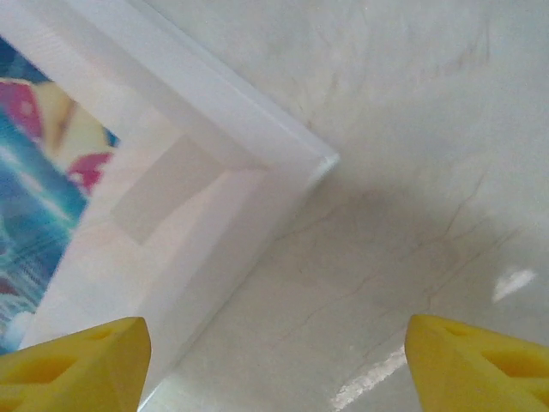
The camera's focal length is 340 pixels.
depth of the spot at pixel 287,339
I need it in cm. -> Around 12.6 cm
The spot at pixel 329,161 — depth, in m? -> Around 0.108 m
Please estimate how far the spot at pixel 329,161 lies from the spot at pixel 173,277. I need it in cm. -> Around 7.9 cm
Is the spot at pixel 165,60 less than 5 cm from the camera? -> No
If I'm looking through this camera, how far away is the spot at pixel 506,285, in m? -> Around 0.097 m
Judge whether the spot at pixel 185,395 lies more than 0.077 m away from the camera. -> Yes
